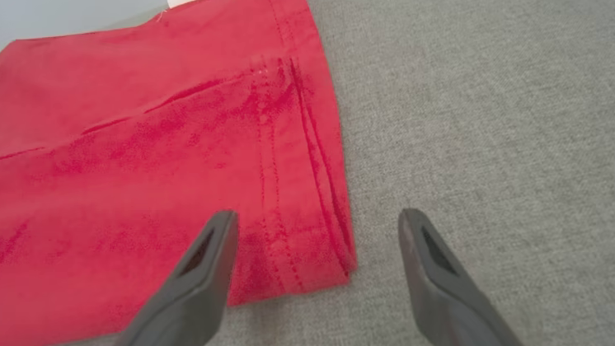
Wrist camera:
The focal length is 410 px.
Question: hey which is further back, the garment at pixel <53, 230> or the surface at <447, 19>
Answer: surface at <447, 19>

Question: Compute the depth of the surface at <334, 212> in camera coordinates. I need it in cm. Digits only.
Answer: 12.1

Question: Is the surface at <559, 35> nearer to the point the photo was taken from than the surface at <59, 131>?
Answer: Yes

Question: Tell me the distance between the camera and the surface at <434, 123>. I need it in cm. Digits only.
Answer: 14.3

Question: Judging by depth only, is the surface at <251, 205> nearer to the viewer than the surface at <565, 297>?
Answer: No

